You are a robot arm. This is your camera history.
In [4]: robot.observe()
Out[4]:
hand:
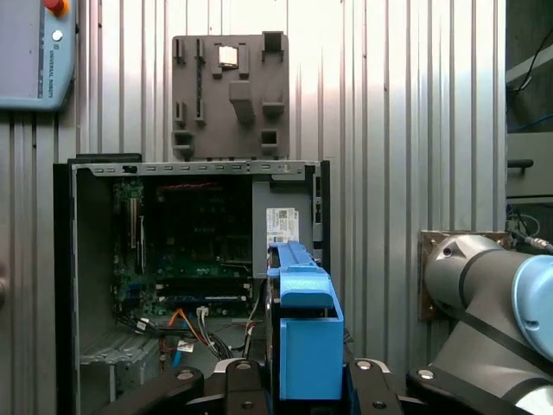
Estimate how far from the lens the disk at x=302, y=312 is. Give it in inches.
Approximately 4.4 inches
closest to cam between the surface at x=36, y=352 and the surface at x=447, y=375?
The surface at x=447, y=375
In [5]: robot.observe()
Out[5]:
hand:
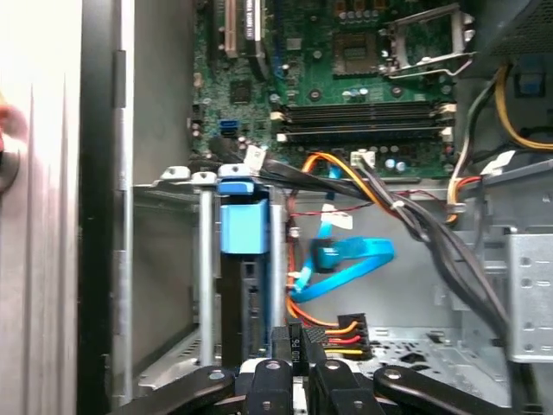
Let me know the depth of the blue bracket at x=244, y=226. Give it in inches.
Approximately 7.2 inches
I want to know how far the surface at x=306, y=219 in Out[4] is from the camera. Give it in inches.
Approximately 18.0 inches
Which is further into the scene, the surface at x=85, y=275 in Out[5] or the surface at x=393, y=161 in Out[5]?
The surface at x=393, y=161 in Out[5]
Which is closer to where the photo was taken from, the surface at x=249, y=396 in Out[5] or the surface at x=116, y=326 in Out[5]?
The surface at x=249, y=396 in Out[5]
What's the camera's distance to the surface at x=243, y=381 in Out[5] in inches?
Approximately 4.2 inches
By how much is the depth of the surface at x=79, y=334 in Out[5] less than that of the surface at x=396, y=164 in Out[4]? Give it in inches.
17.5 inches
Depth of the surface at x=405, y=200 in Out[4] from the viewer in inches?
Approximately 24.3 inches
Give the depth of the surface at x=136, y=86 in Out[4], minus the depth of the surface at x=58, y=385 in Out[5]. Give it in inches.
10.0 inches
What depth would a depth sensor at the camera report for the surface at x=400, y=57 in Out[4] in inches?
Approximately 24.4 inches
